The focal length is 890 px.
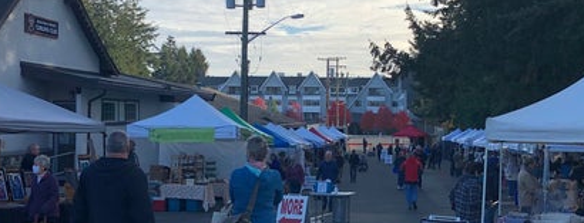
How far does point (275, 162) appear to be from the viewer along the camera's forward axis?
2357 cm

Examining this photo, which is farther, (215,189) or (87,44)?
(87,44)

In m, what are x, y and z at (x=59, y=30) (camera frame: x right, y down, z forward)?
(-6.93, -2.41, 26.78)

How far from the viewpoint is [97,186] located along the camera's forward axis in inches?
273

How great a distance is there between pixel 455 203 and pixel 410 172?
1110 centimetres

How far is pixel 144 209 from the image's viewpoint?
695 centimetres

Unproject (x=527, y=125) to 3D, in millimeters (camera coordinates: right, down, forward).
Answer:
(3162, 192, 11973)

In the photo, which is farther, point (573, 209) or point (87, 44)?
point (87, 44)

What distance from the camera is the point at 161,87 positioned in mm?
29205

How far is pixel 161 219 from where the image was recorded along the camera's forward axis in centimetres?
2000

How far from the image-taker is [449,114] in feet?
185

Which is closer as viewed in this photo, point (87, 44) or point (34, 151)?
point (34, 151)

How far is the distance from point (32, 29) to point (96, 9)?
3750 cm

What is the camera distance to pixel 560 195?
56.3 ft

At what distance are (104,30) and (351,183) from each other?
28.5 metres

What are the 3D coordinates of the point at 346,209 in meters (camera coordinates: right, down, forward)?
(1.21, 2.16, 19.60)

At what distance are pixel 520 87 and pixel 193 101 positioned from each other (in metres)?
9.01

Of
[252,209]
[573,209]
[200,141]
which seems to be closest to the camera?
[252,209]

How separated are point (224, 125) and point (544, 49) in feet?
26.3

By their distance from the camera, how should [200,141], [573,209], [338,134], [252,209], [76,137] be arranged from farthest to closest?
[338,134] → [76,137] → [200,141] → [573,209] → [252,209]

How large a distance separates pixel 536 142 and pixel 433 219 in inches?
78.0

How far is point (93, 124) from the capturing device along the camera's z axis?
15.5 metres

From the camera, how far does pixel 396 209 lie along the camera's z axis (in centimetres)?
2395
